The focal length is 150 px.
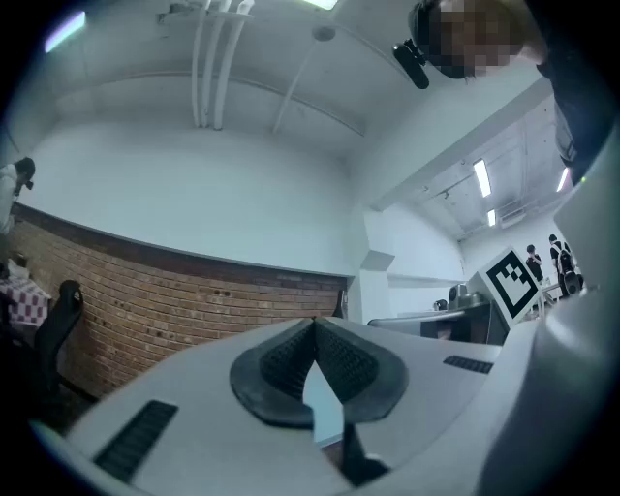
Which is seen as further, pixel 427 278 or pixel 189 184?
pixel 427 278

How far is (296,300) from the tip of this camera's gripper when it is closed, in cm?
112.0

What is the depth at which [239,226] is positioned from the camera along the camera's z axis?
3.283 feet

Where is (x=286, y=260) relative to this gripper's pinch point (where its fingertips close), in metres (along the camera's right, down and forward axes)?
(-0.200, 0.049, 0.975)

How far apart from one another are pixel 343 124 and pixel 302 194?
1091 millimetres

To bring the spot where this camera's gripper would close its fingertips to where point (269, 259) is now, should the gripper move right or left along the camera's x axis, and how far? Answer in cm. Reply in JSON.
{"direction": "left", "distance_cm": 31.1}

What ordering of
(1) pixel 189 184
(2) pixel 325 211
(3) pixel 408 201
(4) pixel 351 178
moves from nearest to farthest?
(1) pixel 189 184 < (2) pixel 325 211 < (4) pixel 351 178 < (3) pixel 408 201

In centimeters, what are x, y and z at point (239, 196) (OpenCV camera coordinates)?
(-57.8, -40.6, 107.1)

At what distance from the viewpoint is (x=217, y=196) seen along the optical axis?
38.67 inches

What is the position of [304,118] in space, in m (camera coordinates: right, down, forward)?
(-0.084, -1.515, 1.401)

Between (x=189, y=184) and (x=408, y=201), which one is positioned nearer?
(x=189, y=184)

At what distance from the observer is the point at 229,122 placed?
124.8 cm

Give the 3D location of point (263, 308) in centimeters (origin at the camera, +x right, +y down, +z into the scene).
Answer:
(-35.7, 46.4, 101.5)

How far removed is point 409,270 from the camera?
1.76 m

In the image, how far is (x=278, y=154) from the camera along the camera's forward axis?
4.643 ft

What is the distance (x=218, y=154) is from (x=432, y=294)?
374.6 cm

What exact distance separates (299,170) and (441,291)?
3510 millimetres

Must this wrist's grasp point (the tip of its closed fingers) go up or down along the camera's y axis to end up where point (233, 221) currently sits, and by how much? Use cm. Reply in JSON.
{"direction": "up", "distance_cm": 23.9}

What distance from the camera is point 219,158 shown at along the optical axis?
42.57 inches

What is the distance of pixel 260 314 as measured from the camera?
0.99 metres

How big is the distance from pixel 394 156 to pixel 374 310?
1506 millimetres

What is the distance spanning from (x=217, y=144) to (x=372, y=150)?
1.69m

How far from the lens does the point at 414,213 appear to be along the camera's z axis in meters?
2.49

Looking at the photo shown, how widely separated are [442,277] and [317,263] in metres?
2.78

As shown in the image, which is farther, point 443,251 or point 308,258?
point 443,251

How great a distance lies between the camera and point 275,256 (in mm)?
1057

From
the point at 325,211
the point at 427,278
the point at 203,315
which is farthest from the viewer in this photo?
the point at 427,278
